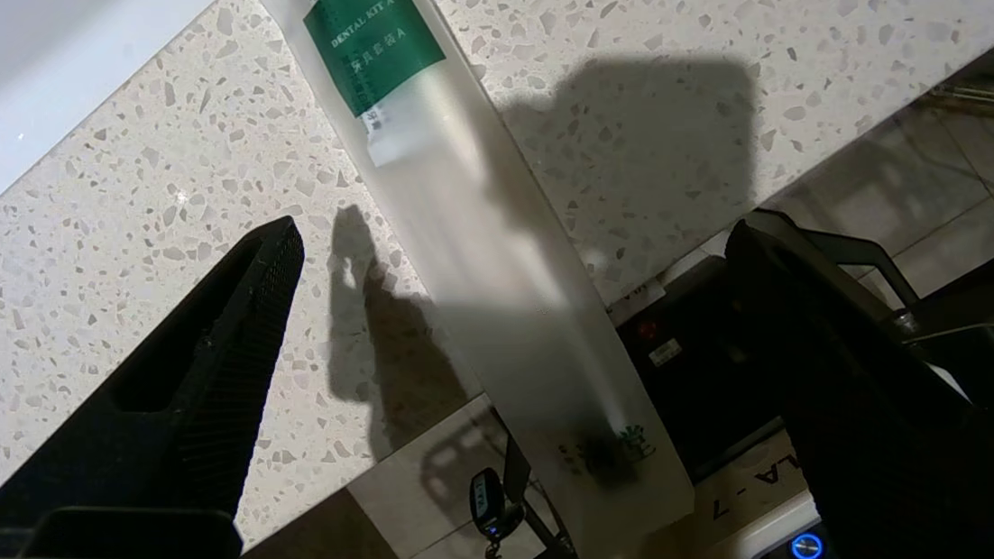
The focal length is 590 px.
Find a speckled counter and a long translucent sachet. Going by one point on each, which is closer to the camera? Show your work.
Speckled counter: at (71, 281), depth ≈ 18.0 cm
Long translucent sachet: at (468, 209), depth ≈ 14.7 cm
Depths: 14.7 < 18.0
Closer: long translucent sachet
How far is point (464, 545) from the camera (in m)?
1.134
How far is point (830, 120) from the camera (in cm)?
14.0
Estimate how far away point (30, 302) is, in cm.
18.2
